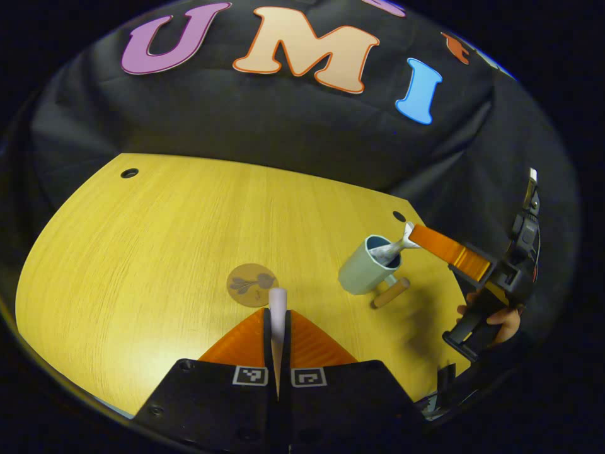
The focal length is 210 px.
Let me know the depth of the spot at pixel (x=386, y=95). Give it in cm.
~44.6 cm
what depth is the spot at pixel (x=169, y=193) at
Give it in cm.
~40.4 cm
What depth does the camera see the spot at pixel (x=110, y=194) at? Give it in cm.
~33.1 cm
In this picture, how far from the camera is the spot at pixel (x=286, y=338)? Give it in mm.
~103 mm
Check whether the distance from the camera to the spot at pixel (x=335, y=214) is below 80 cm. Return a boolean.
true
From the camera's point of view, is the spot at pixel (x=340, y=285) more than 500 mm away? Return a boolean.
false
